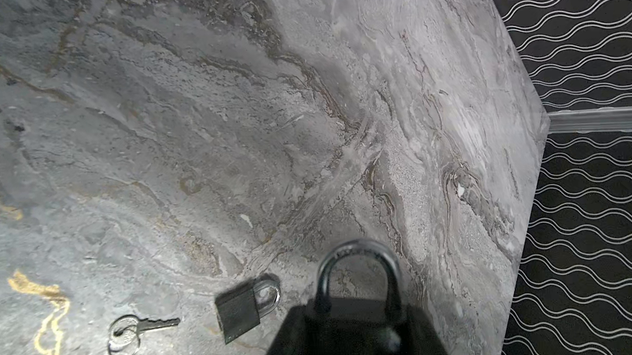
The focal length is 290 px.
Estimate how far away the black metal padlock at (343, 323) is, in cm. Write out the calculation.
Physical size: about 2.9 cm
Edge pixels: (306, 323), (405, 323)
Size in the image = 405 - 306 = 99 px
Distance = focal length * physical size / size in the image = 290 * 2.9 / 99 = 8.5 cm
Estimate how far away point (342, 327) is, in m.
0.083
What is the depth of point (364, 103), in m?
0.319
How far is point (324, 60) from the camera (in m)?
0.284
